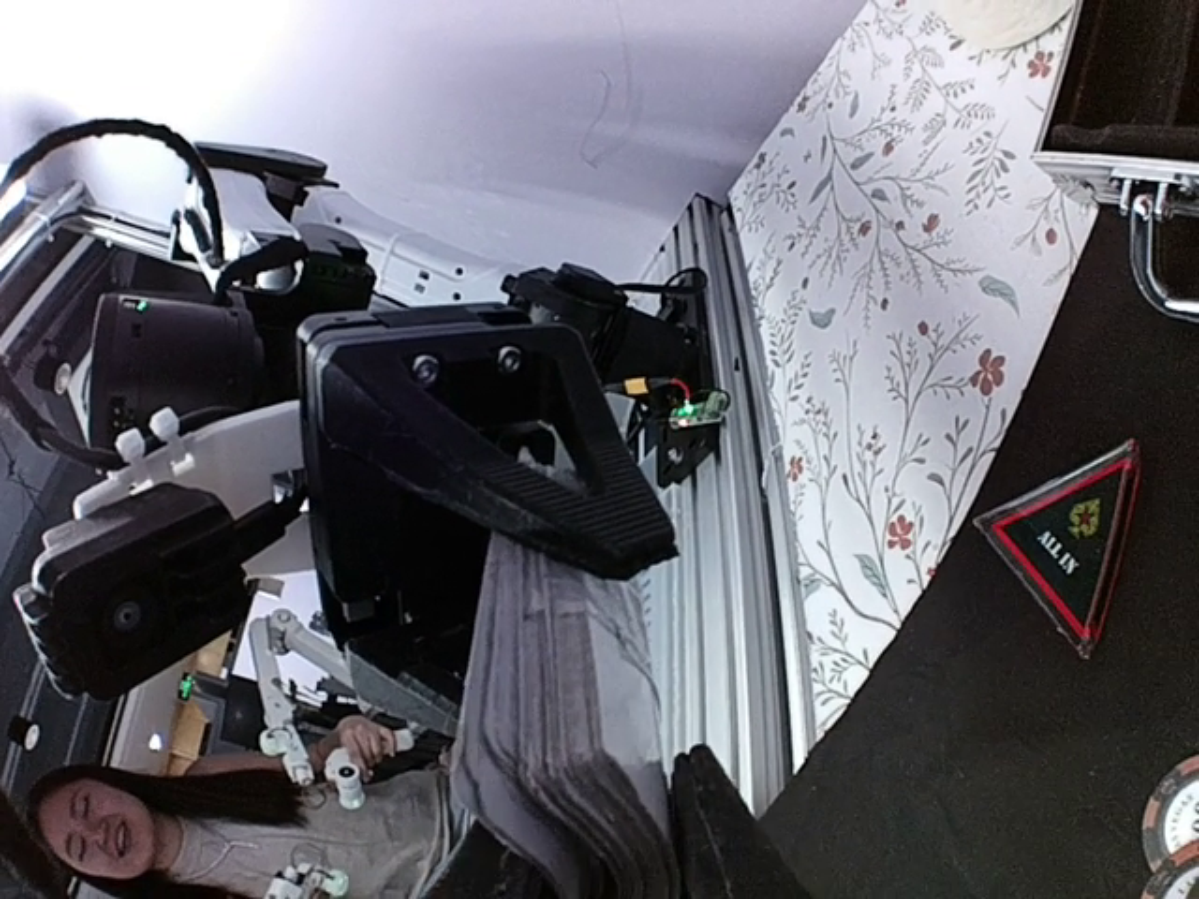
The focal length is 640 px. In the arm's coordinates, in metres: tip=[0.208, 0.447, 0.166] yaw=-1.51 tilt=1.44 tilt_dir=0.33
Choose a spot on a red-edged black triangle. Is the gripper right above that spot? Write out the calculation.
Red-edged black triangle: pixel (1059, 534)
Where the gripper would land: (1067, 780)
Gap right in the image ~ 0.033 m
Gap up in the image ~ 0.073 m
Image right, in the arm's axes = (cos(yaw), sin(yaw)) = (cos(-1.51), sin(-1.51)) = (0.061, -0.998)
Image up, in the arm's axes = (-sin(yaw), cos(yaw)) = (0.998, 0.061)
Move = gap right * image right + gap up * image up = 0.033 * (0.061, -0.998) + 0.073 * (0.998, 0.061) = (0.075, -0.028) m
Target = tip + move = (0.208, 0.447) + (0.075, -0.028) = (0.283, 0.419) m
Distance to move = sqrt(0.075**2 + (-0.028)**2) = 0.080 m
Lined up (within 0.02 m)? 0.080 >= 0.02, so no
